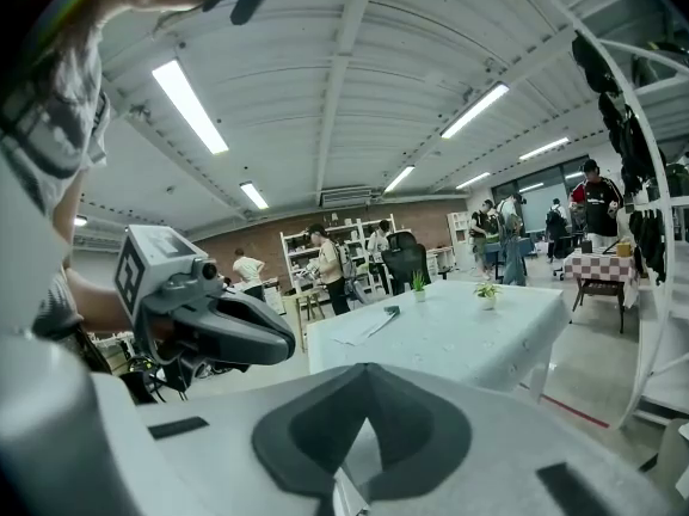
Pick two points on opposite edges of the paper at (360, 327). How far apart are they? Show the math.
True size: about 23.6 cm
Edges: (332, 338), (393, 315)
Size in pixels = sqrt((393 - 332)^2 + (338 - 315)^2) = 65 px
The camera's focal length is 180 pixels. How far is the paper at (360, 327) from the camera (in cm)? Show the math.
Distance = focal length * true size / size in pixels = 180 * 23.6 / 65 = 65.4 cm
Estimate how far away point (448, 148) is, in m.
3.18
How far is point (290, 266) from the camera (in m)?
4.42
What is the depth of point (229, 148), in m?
1.88
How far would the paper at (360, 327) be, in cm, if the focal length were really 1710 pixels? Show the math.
Distance = focal length * true size / size in pixels = 1710 * 23.6 / 65 = 620.9 cm
